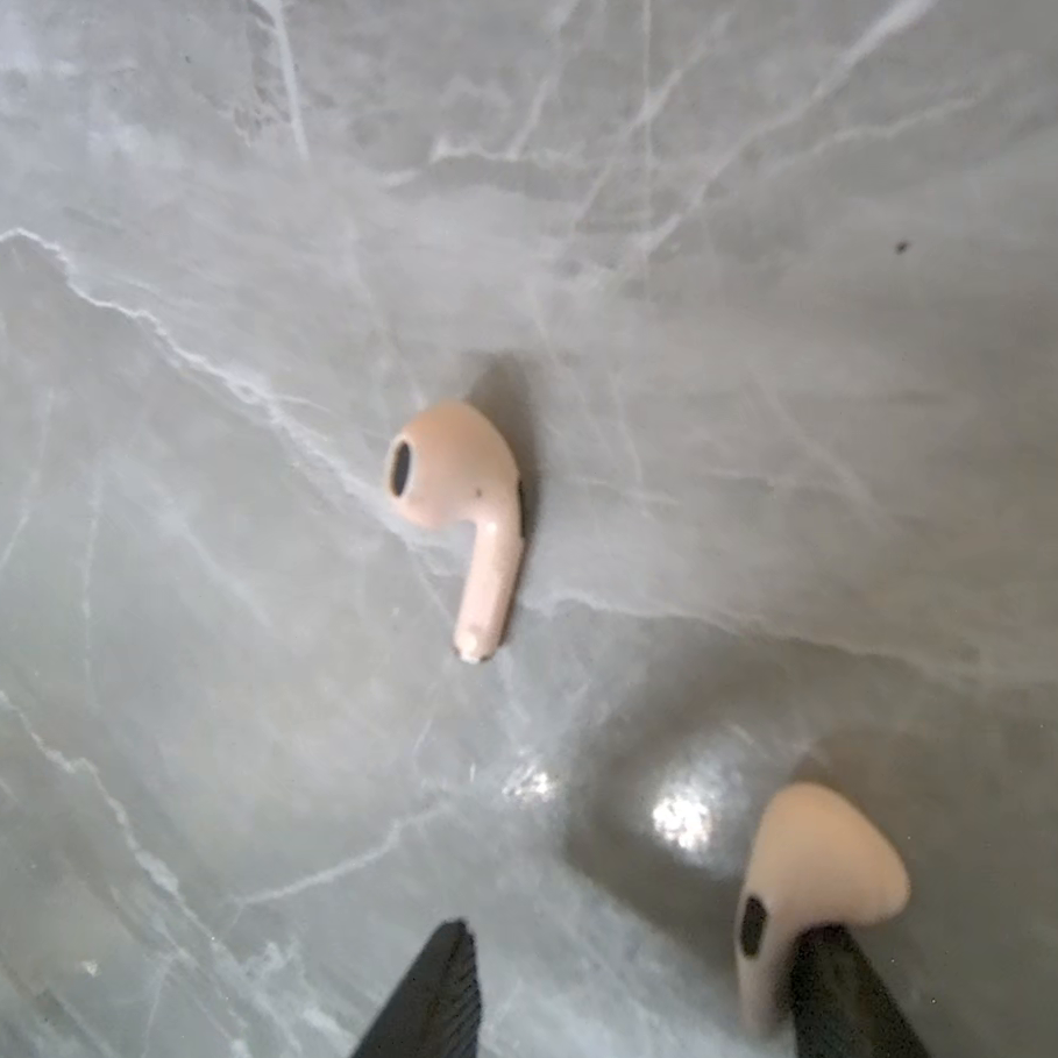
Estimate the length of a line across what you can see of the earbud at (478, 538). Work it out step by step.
Real size ≈ 2.7 cm
Endpoints: (424, 411), (508, 609)
Apparent size = √((508 − 424)² + (609 − 411)²) = 215 px
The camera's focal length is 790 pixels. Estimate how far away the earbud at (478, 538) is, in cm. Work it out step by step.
Depth = focal length × real size / apparent size = 790 × 2.7 / 215 = 9.9 cm
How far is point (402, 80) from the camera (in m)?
0.11
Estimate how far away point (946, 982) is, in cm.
9.2
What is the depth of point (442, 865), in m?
0.12
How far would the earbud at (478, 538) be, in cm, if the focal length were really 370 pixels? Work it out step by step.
Depth = focal length × real size / apparent size = 370 × 2.7 / 215 = 4.6 cm
